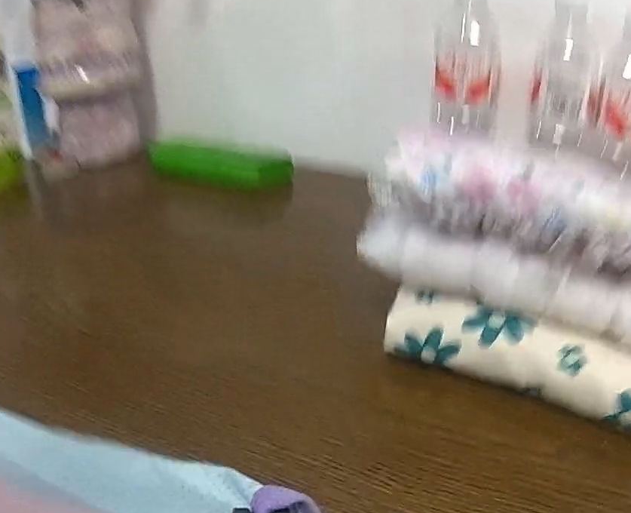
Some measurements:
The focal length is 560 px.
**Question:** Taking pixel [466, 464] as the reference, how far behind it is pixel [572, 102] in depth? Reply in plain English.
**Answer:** 0.221 m farther.

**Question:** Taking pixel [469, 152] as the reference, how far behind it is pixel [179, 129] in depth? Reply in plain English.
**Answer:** 0.459 m farther.

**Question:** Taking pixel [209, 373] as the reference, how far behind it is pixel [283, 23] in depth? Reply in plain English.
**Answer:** 0.307 m farther.

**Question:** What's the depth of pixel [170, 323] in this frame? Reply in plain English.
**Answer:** Estimated at 0.347 m.

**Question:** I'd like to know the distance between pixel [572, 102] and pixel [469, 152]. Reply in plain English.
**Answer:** Around 0.269 m, point to point.

